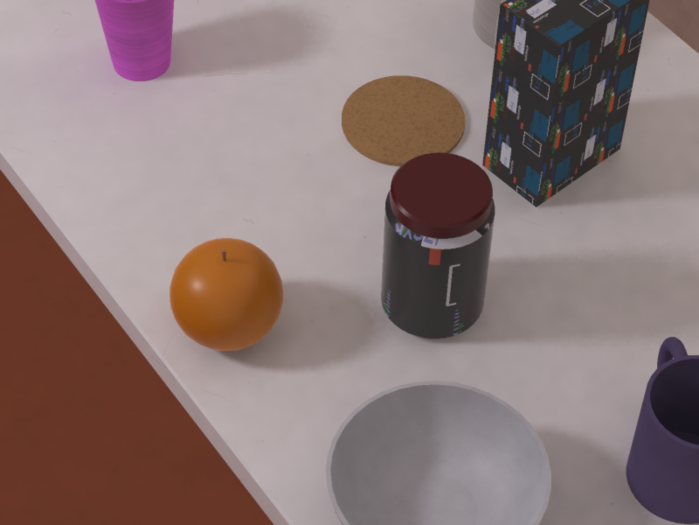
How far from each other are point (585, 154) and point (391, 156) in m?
0.15

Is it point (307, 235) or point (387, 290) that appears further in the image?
point (307, 235)

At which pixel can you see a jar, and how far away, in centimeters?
[437,245], 112.2 centimeters

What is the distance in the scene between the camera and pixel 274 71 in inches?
54.37

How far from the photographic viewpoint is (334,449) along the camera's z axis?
1.08 meters

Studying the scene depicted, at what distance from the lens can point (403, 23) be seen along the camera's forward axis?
1.42m

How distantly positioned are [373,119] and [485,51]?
0.13 meters

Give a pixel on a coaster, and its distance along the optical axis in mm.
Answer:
(402, 119), 1342 mm

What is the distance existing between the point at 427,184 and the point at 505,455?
18.9 cm

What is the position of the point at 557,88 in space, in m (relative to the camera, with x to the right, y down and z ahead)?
(0.148, -0.124, 1.195)

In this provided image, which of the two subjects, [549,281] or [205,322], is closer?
[205,322]

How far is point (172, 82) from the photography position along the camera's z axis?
1.37 m

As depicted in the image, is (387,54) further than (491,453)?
Yes

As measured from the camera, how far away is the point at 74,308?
2177 mm

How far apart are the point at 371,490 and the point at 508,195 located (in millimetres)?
294

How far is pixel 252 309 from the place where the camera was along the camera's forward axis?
1.15 metres

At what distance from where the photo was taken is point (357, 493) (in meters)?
1.10

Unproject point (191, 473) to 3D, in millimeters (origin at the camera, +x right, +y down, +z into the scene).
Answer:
(-190, 254, 2017)

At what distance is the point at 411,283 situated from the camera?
1.16 metres
